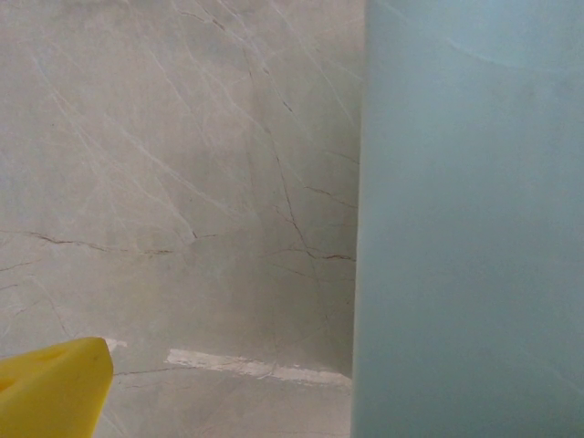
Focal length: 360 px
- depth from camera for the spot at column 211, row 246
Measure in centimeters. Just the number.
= 14.2
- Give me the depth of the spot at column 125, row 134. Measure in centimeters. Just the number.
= 13.1
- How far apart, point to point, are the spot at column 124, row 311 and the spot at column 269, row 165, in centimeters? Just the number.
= 8.0
